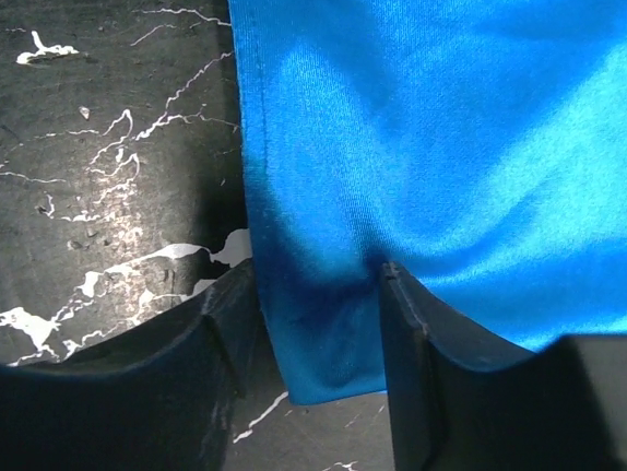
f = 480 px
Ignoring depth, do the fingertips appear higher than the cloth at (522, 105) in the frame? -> no
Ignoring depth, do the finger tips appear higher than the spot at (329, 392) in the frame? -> yes
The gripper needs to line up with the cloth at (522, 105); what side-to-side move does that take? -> right by 0.07 m
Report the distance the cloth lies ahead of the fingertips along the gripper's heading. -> 0.05 m
